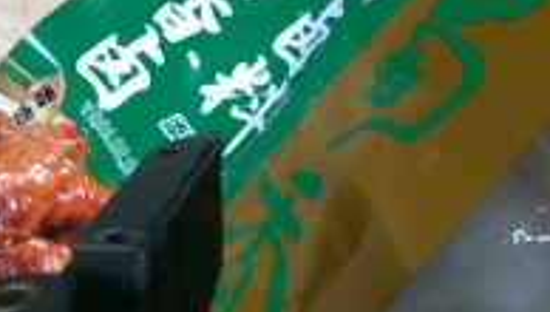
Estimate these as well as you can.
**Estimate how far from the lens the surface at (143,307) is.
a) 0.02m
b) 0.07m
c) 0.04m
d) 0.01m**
b

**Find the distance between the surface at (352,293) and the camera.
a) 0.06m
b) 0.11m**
b

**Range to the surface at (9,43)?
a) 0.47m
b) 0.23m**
b

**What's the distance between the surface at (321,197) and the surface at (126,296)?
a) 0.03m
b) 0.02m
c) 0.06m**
c

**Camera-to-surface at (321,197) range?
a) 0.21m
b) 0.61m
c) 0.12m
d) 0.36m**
c

